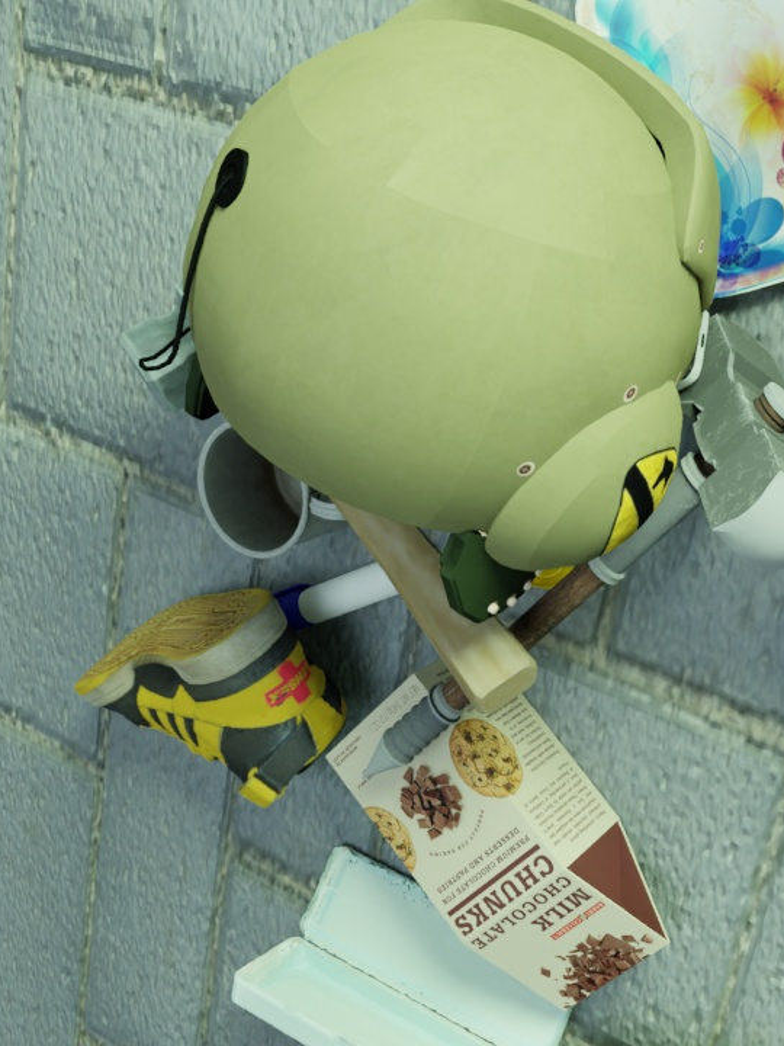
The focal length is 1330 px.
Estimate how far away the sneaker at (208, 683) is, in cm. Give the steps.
Edges: (146, 621), (300, 773)
Physical size parallel to the image plane ≈ 14.2 cm
Size in the image = √((300 - 146)² + (773 - 621)²) = 216 px
Depth = focal length · physical size / size in the image = 1330 · 14.2 / 216 = 87.4 cm
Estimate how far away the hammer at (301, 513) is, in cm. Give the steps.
Edges: (124, 341), (519, 693)
Physical size parallel to the image plane ≈ 28.3 cm
Size in the image = √((519 - 124)² + (693 - 341)²) = 529 px
Depth = focal length · physical size / size in the image = 1330 · 28.3 / 529 = 71.2 cm
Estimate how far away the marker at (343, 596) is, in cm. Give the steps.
Edges: (283, 613), (388, 578)
Physical size parallel to the image plane ≈ 7.0 cm
Size in the image = √((388 - 283)² + (613 - 578)²) = 111 px
Depth = focal length · physical size / size in the image = 1330 · 7.0 / 111 = 83.9 cm
